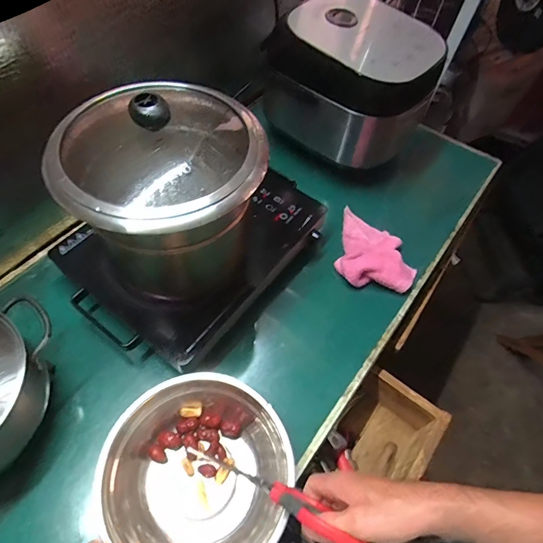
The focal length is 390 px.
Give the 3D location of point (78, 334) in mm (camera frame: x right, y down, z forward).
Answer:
(-316, 103, 631)

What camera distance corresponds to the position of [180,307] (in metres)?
0.60

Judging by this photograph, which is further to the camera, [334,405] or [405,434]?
[405,434]

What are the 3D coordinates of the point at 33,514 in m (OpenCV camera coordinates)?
(-0.303, 0.310, 0.495)

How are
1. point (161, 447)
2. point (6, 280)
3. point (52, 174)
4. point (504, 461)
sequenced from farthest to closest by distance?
point (504, 461), point (6, 280), point (161, 447), point (52, 174)

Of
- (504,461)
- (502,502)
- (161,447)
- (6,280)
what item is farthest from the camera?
(504,461)

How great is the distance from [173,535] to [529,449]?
1.43 m

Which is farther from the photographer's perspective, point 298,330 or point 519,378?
point 519,378

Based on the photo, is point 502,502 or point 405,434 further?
point 405,434

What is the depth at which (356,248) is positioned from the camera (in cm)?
75.3

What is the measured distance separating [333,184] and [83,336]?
612 millimetres

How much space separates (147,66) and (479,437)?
1516 millimetres

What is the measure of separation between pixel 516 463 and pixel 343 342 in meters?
1.15

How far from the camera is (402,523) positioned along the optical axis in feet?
1.19

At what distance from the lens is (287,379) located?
0.63 meters

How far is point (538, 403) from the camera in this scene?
4.834ft

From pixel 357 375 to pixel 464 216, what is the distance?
1.489 feet

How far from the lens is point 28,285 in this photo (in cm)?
68.0

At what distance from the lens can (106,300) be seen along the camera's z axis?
2.140ft

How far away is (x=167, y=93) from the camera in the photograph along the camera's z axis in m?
0.55

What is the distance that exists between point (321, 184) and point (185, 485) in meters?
0.69

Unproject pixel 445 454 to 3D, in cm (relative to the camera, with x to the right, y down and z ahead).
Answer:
(59.2, 62.0, 134.5)

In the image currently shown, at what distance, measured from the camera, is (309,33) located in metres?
0.95
